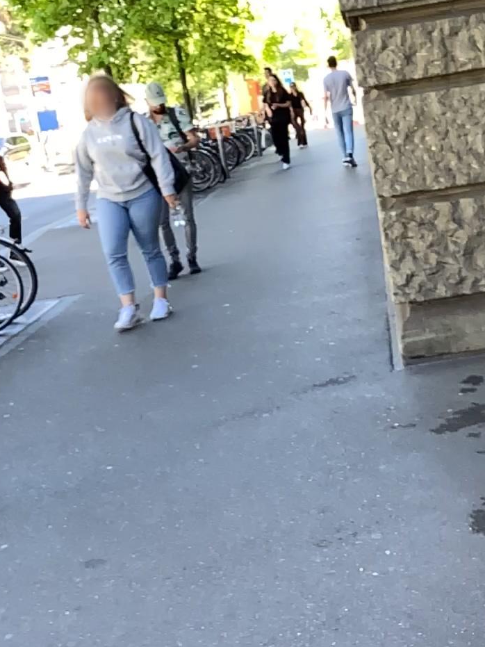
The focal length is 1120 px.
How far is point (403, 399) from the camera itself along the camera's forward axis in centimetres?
467

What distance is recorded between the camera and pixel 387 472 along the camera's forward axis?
3.92 m

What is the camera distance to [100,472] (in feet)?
14.6

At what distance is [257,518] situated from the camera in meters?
3.74

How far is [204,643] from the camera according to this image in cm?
298

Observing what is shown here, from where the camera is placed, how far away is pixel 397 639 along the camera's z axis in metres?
2.81

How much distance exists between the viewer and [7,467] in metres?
4.71
